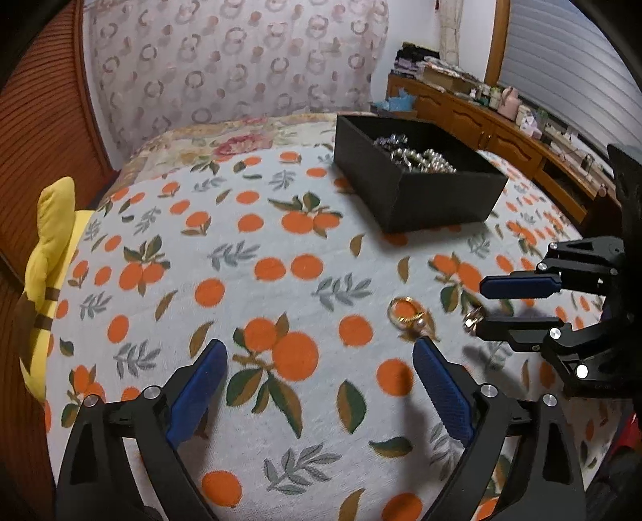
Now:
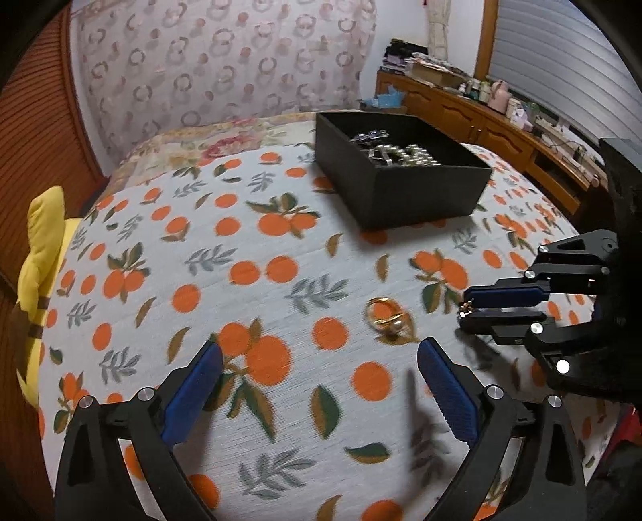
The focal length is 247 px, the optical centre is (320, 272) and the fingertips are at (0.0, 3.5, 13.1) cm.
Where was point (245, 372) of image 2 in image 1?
[272, 367]
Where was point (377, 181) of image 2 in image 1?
[400, 184]
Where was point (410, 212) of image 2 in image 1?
[429, 216]
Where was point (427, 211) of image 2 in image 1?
[445, 215]
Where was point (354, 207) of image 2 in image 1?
[375, 209]
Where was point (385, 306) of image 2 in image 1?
[407, 305]
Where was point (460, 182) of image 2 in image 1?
[476, 189]
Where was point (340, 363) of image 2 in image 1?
[364, 359]
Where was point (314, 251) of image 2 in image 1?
[338, 250]
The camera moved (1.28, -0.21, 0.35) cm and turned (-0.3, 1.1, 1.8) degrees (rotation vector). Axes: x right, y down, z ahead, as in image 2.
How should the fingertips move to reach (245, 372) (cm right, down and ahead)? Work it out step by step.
Same point in image 1: (272, 367)
Lens distortion: too large to triangulate
Depth by eye ≈ 11.6 cm
Right of the camera ≈ -3.9 cm
Down from the camera ≈ 5.1 cm
Offset = (right, down, depth) − fingertips = (-3.9, 5.1, 11.6) − (0.0, 3.5, 13.1) = (-3.9, 1.6, -1.5) cm
Would closing now pinch that exact spot? maybe
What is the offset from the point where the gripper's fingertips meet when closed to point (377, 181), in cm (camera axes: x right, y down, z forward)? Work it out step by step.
Same point in image 1: (400, 184)
Lens distortion: too large to triangulate
Depth by eye ≈ 14.4 cm
Right of the camera ≈ 3.5 cm
Down from the camera ≈ -5.7 cm
Offset = (right, down, depth) − fingertips = (3.5, -5.7, 14.4) − (0.0, 3.5, 13.1) = (3.5, -9.2, 1.3) cm
Would closing now pinch that exact spot? no
